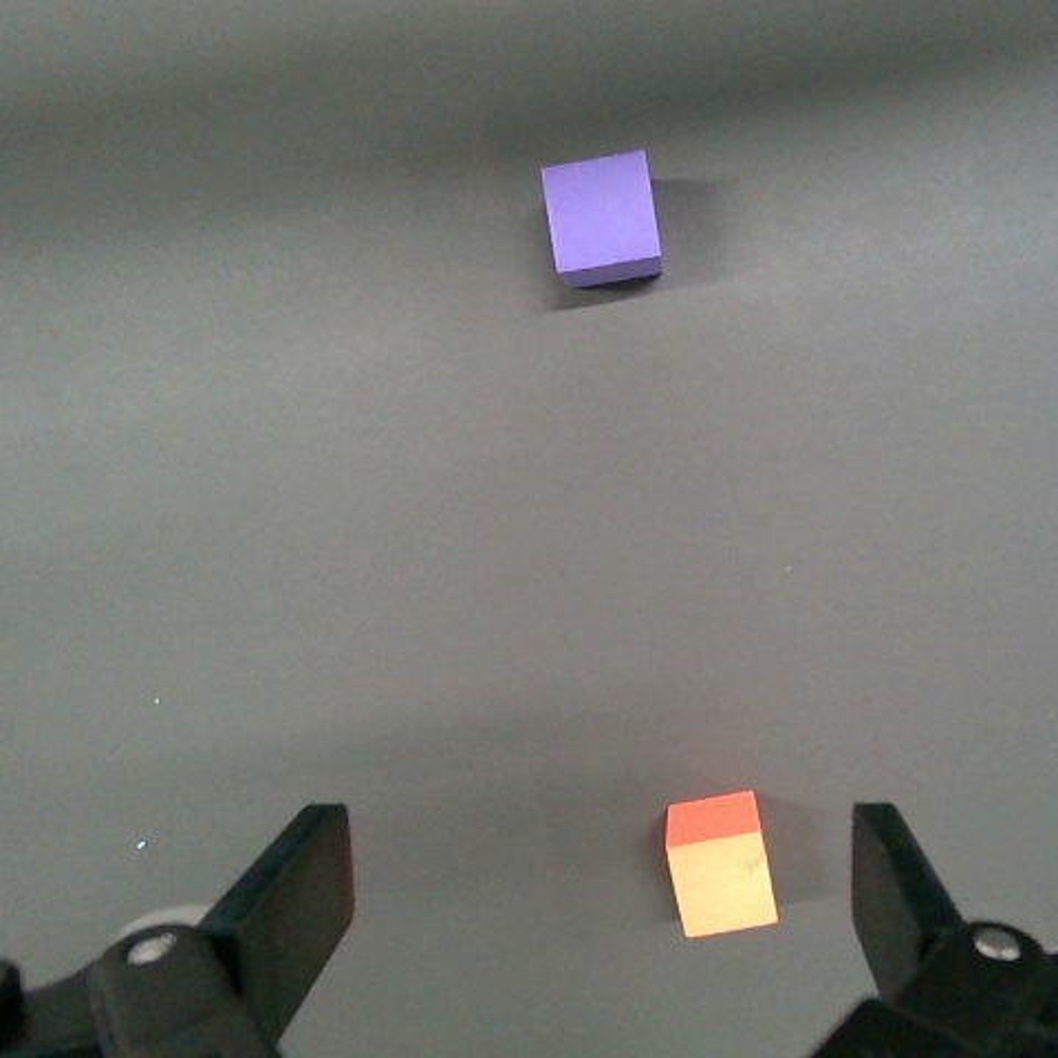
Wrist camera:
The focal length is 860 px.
Q1. Tell me if the purple block at (602, 221) would slide into a 30mm opening without touching the sides.
A) No
B) Yes
A1. A) No

Q2. Tell me if the orange block at (715, 849) would slide into a 30mm opening without touching the sides.
A) No
B) Yes
A2. A) No

Q3. I'd like the distance from the camera to the orange block at (715, 849).
A) 539mm
B) 381mm
C) 270mm
A3. A) 539mm

